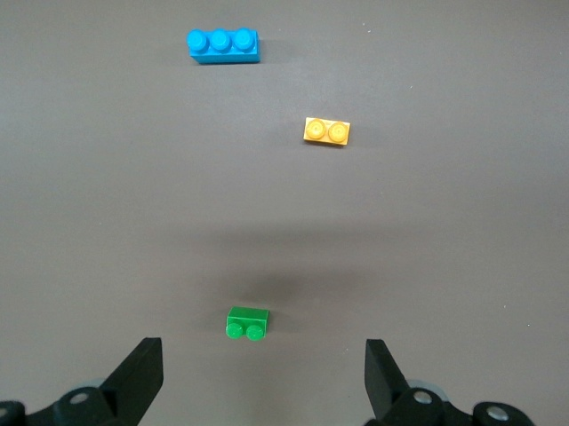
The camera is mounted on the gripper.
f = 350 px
> Should the TCP slide left or right to align with the yellow block?
Compared with the jaws, the yellow block is off to the right.
> What's the distance from the claw tips to the longer blue three-stud brick near column 218, row 46?
The longer blue three-stud brick near column 218, row 46 sits 0.425 m from the gripper's fingertips.
> Forward gap along the tool axis between gripper tips and the green brick near column 250, row 321?
Ignoring sideways offset, the green brick near column 250, row 321 is ahead of the fingertips along the gripper's axis by 0.372 m.
> Estimate how far the green brick near column 250, row 321 sits to the left or right of the gripper tips.
The lateral offset of the green brick near column 250, row 321 from the gripper fingertips is 0.049 m left.
> how far do I still have to push forward to be even with the yellow block
Moving straight along its axis, the tool tip reaches the level of the yellow block after 0.325 m.
